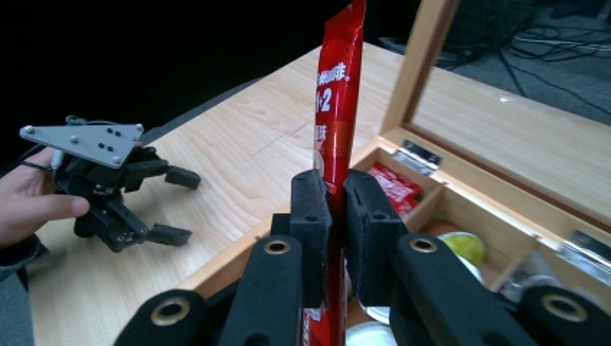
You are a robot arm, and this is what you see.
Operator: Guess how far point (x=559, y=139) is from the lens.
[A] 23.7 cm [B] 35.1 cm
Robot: B
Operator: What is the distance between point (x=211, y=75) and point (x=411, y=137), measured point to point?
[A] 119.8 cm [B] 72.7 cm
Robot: A
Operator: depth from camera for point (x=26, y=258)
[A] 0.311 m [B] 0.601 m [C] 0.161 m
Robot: A
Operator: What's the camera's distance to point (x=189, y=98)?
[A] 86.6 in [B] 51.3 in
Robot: B
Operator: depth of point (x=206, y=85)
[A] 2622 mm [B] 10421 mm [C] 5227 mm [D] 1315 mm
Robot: D
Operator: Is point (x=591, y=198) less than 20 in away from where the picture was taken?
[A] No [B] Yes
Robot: B
